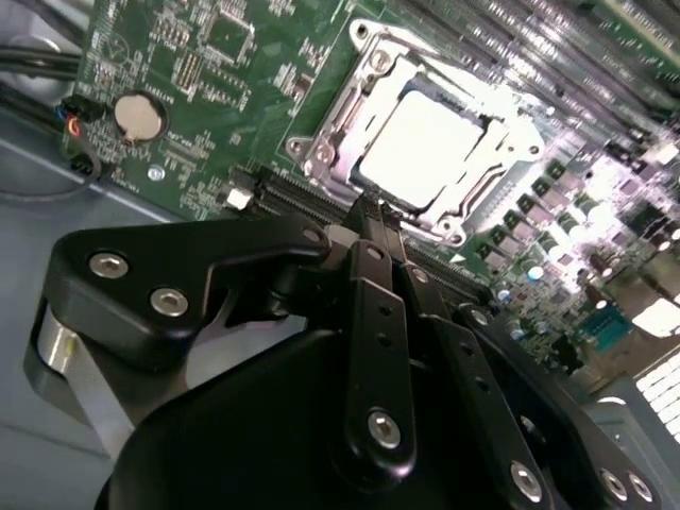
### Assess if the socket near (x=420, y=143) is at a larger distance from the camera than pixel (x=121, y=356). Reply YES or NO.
YES.

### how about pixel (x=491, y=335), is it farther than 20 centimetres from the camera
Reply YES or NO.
NO.

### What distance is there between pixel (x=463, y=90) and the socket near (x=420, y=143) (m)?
About 0.028 metres.

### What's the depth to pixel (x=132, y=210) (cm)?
About 20.3 centimetres.

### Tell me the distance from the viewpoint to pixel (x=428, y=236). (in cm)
About 21.5 centimetres.

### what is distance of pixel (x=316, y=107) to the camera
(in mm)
About 185 millimetres.

